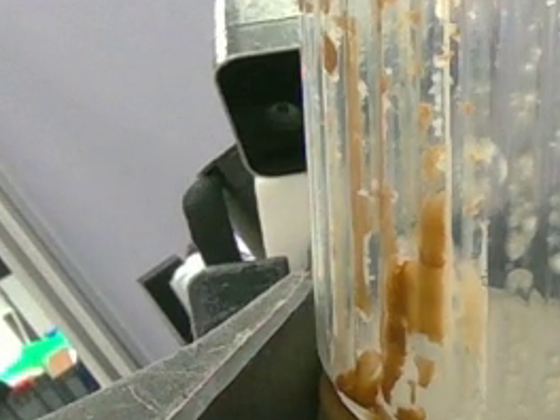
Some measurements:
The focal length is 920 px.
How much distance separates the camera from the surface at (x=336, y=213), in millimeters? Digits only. 117
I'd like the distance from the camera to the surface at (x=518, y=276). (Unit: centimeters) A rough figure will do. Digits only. 11
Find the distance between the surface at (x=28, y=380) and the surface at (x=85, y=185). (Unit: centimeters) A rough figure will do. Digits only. 416
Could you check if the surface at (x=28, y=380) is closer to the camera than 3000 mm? no
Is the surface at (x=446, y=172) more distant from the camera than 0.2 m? no
